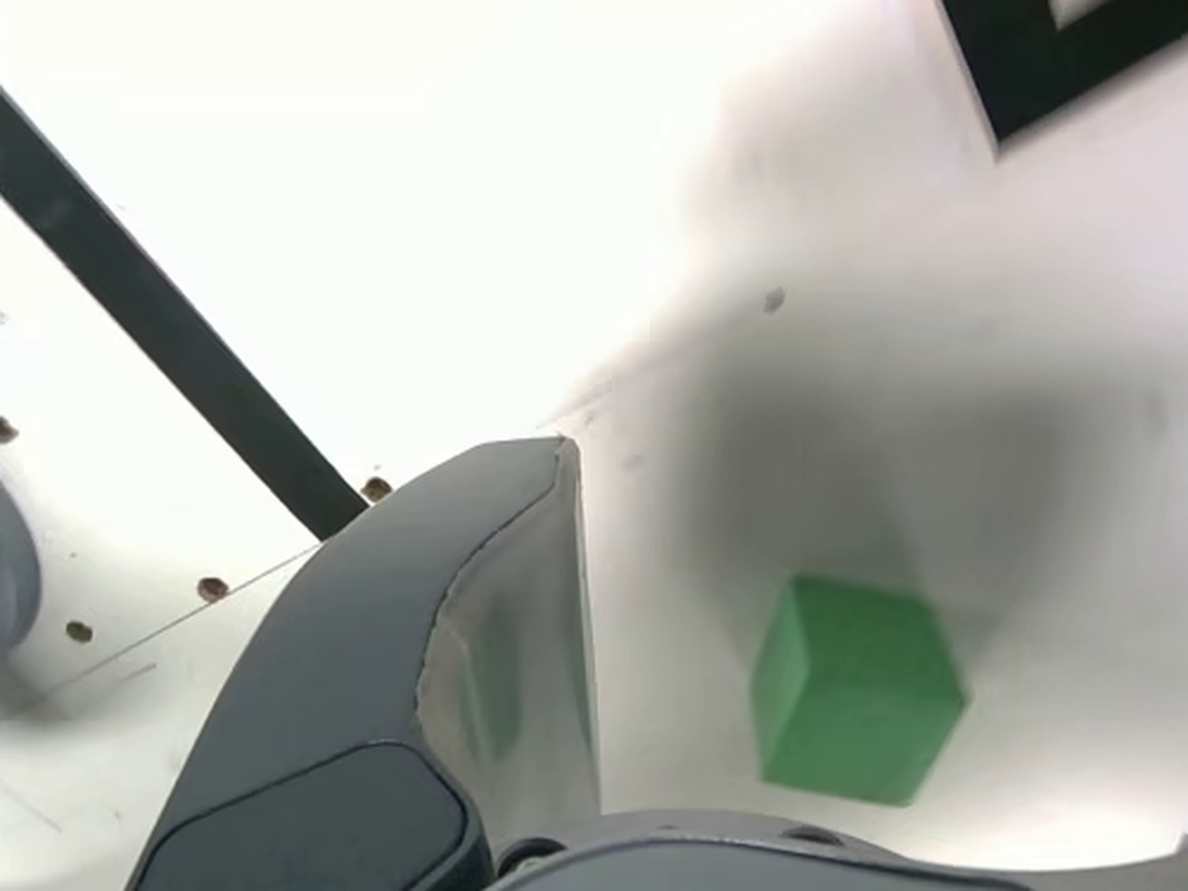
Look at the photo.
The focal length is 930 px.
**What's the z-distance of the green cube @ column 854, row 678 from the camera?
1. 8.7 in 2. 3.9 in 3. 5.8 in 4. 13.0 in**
1

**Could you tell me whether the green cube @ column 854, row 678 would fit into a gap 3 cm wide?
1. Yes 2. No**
2

